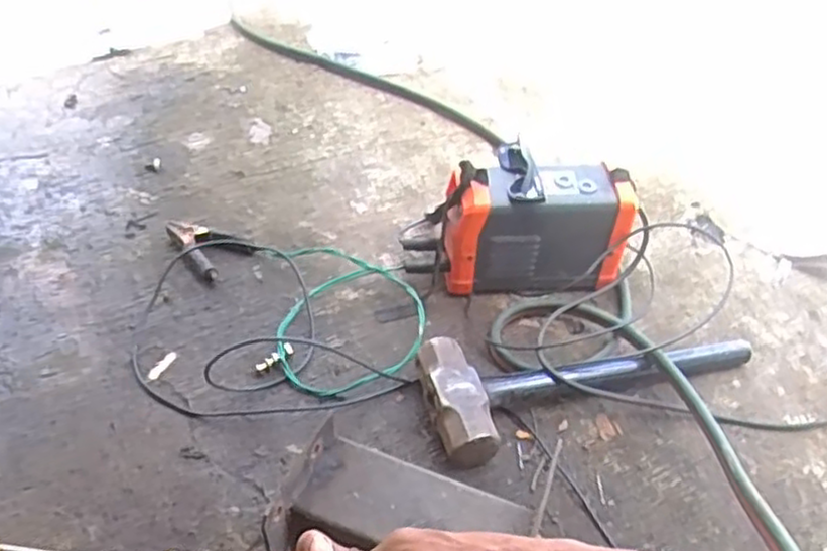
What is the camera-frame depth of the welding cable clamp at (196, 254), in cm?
108.4
